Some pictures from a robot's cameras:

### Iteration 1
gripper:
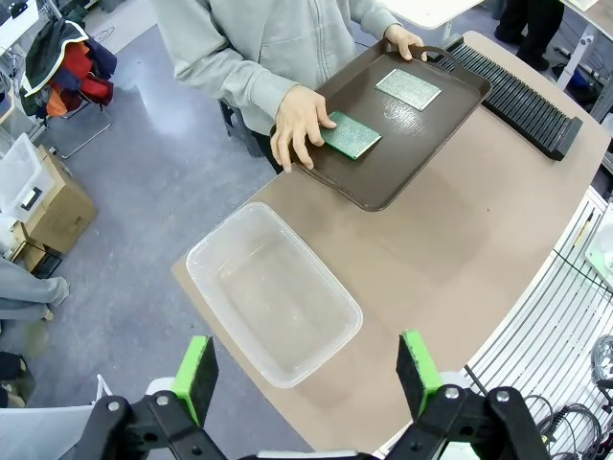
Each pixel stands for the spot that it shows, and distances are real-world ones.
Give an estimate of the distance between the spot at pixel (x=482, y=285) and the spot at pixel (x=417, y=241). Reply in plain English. Close to 173mm.
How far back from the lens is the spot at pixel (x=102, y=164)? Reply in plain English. Somewhere near 2038mm.
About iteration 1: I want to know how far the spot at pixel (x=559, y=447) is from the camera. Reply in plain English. About 601mm.

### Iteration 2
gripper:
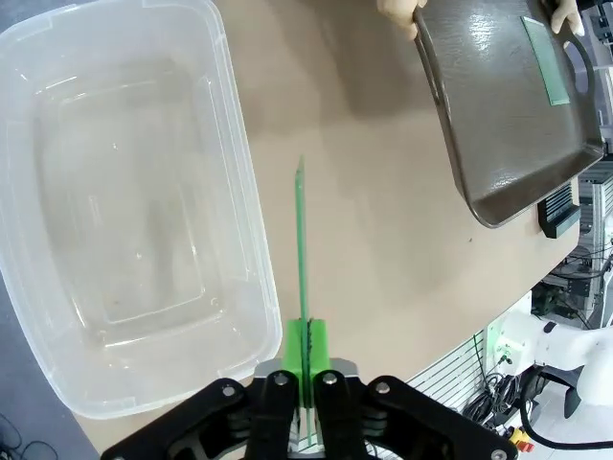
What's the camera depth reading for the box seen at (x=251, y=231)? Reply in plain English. Depth: 270mm.
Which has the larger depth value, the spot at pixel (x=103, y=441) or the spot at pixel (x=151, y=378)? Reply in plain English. It would be the spot at pixel (x=103, y=441).

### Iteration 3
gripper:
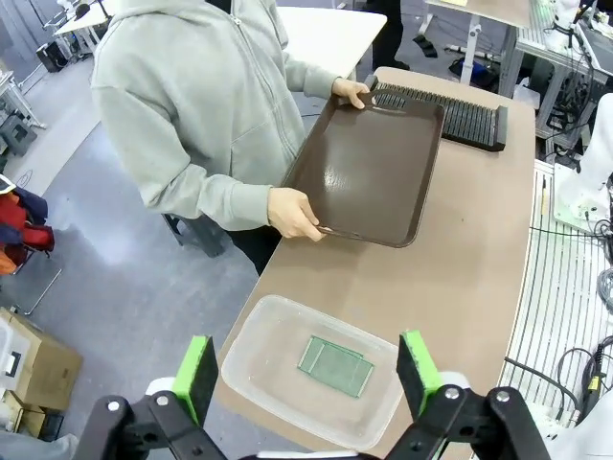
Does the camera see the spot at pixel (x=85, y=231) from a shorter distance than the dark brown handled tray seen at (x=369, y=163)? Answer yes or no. No.
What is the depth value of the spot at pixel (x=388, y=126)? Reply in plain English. I'd say 754mm.
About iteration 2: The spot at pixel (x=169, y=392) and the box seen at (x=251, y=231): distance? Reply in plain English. Around 152mm.
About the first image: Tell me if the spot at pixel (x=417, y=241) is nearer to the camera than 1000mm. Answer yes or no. Yes.
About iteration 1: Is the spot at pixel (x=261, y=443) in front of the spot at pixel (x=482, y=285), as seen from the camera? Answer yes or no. No.
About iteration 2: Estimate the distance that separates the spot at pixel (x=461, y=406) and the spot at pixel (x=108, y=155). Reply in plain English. My estimate is 1002mm.
